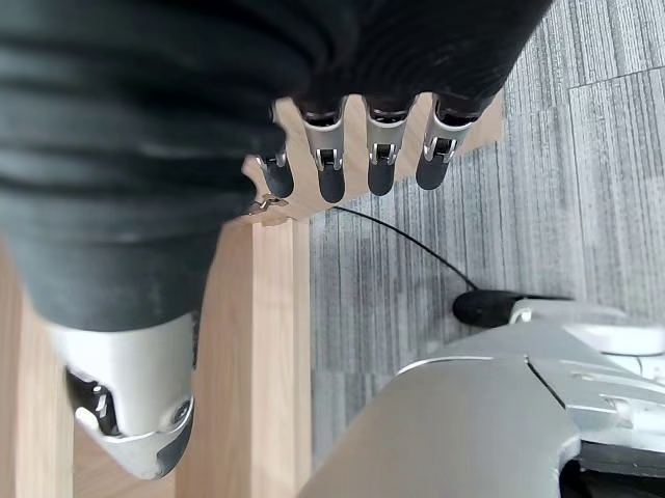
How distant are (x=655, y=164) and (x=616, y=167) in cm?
4.8

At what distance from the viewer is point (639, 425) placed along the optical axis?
10.7 cm

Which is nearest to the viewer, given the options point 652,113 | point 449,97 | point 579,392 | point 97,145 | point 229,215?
point 97,145

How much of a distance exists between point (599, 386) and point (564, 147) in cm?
56.4

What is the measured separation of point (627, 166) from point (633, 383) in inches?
21.60

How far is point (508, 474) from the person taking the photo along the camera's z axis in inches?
3.45

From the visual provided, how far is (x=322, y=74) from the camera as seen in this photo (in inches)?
2.47

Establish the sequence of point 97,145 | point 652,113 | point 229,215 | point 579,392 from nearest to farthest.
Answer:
point 97,145
point 229,215
point 579,392
point 652,113

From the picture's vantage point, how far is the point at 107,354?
0.211 feet

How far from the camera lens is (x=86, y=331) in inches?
2.39

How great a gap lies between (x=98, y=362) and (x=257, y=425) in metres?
0.711

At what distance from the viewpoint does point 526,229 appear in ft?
1.831

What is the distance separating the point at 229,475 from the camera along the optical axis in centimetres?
71.0

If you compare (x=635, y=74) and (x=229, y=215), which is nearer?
(x=229, y=215)

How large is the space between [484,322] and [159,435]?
0.570 m

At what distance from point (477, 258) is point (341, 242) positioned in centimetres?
27.2

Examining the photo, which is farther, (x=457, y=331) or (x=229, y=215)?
(x=457, y=331)

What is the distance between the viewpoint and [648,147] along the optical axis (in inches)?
19.25

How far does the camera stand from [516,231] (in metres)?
0.564

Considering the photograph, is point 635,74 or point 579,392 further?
point 635,74

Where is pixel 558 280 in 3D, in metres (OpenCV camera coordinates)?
(0.395, 0.025, 0.530)

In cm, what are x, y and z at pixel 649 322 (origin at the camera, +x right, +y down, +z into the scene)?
(49.2, 8.4, 47.2)

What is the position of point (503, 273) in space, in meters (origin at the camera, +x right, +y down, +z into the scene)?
(0.328, 0.014, 0.568)
